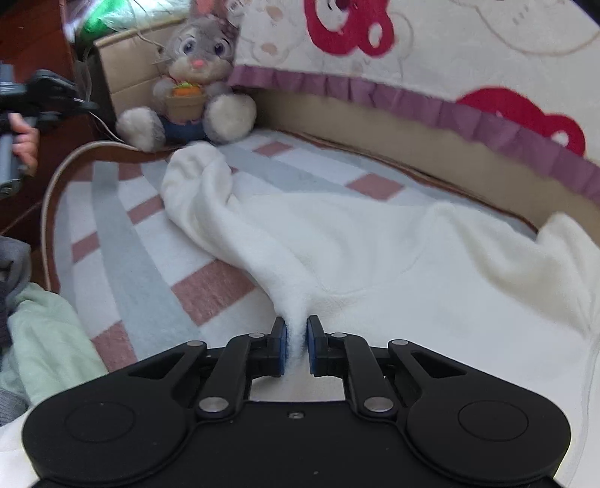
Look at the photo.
Q: distance camera the padded side rail at pixel column 375, row 124
Answer in cm. Roughly is fine. Return JSON.
A: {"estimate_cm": 42}
Q: Estimate how far from the lens the plush rabbit at pixel column 195, row 75 is. Answer in cm. Roughly is fine. Return JSON.
A: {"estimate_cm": 50}
Q: Say which is nearer to the lens: the spot at column 474, row 43 or the spot at column 289, row 79. Return JSON.
A: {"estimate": "spot at column 474, row 43"}
Q: Estimate depth: the spot at column 266, row 48. Answer in cm. Roughly is fine. Return JSON.
A: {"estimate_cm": 45}
Q: Does the spot at column 440, row 74 appear closer to the camera than the spot at column 448, row 333 in this picture? Return JSON.
A: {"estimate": false}
Q: Guess how far the spot at column 158, row 98 is from the lens. Answer in cm. Roughly is fine. Return JSON.
A: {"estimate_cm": 53}
Q: How far is the spot at column 415, row 190 from me, looking through this camera? Answer in cm. Roughly is fine. Return JSON.
A: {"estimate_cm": 36}
Q: Find the real distance, not the image one, between the plush rabbit at pixel column 195, row 75 and the padded side rail at pixel column 375, row 124. Answer in cm. Roughly is fine. Return JSON.
A: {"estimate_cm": 40}
